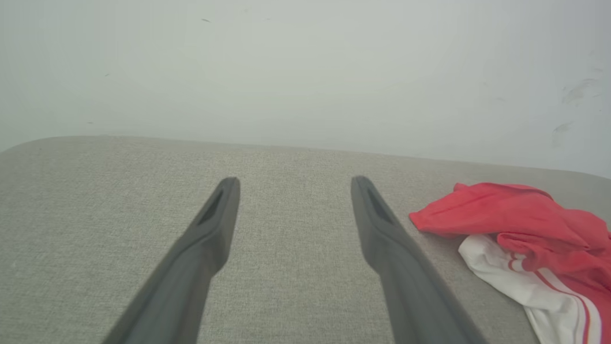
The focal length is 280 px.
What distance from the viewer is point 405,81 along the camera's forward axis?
601 mm

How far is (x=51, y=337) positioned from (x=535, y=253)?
0.365 m

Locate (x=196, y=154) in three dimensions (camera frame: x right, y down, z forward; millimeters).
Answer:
(-163, -26, 417)

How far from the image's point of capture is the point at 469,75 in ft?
1.977

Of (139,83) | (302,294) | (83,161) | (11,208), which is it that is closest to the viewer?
(302,294)

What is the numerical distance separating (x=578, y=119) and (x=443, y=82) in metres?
0.392

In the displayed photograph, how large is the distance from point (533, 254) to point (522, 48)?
558mm

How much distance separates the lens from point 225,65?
0.563 meters

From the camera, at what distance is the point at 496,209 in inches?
10.92

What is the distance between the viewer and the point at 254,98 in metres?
0.603

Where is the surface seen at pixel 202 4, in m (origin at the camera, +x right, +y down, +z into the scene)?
(-0.191, -0.309, 0.504)

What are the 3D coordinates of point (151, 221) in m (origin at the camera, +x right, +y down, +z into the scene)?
(-0.157, 0.051, 0.285)

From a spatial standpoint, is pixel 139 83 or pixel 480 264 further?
pixel 139 83

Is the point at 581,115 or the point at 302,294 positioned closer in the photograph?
the point at 302,294

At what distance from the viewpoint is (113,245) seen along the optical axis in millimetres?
257

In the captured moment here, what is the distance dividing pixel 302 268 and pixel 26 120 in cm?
73.8

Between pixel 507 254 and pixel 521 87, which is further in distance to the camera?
pixel 521 87

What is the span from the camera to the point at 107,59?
21.36 inches

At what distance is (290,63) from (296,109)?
0.099 metres

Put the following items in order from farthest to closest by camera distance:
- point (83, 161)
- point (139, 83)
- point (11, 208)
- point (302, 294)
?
point (139, 83) → point (83, 161) → point (11, 208) → point (302, 294)

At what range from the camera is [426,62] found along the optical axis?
58.2 cm

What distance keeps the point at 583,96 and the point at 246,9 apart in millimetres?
796

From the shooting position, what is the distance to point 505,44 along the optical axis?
22.46 inches
